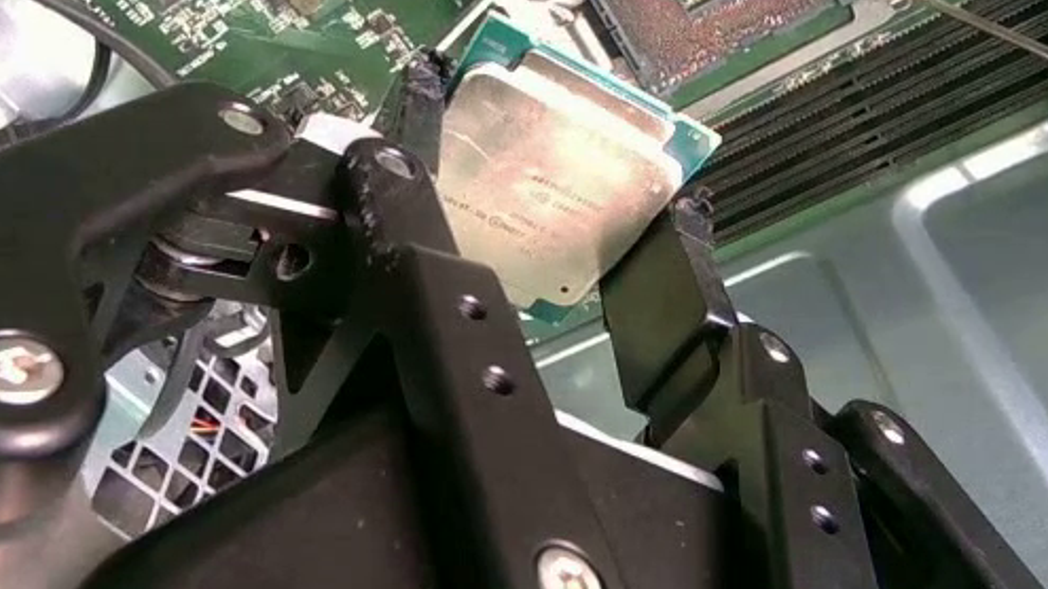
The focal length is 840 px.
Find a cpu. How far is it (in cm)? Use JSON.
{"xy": [540, 195], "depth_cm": 14.5}
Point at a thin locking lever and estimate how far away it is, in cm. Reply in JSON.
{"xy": [1036, 47], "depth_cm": 18.7}
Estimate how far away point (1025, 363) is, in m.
0.192
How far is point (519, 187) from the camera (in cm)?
14.4
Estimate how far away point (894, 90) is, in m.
0.228
